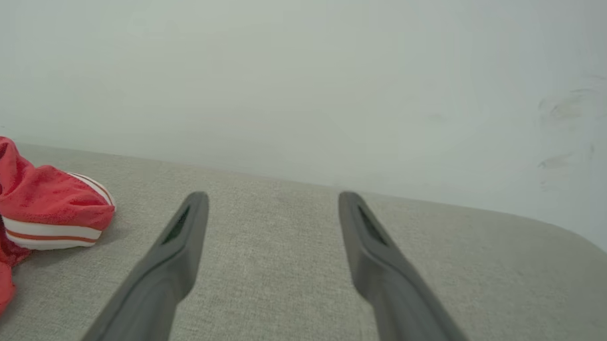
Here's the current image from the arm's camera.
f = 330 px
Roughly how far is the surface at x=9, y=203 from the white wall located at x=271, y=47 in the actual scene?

Roughly 0.437 m

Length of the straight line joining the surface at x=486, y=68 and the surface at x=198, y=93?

Roughly 0.480 m

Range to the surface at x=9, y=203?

Roughly 0.209 m

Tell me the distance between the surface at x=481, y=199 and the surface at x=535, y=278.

Roughly 0.325 m

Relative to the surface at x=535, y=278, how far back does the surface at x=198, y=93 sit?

Roughly 0.268 m

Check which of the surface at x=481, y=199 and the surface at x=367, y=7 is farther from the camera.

The surface at x=481, y=199

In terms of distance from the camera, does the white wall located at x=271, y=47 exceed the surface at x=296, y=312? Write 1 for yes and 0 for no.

1

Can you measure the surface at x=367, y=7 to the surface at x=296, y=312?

Roughly 0.463 m

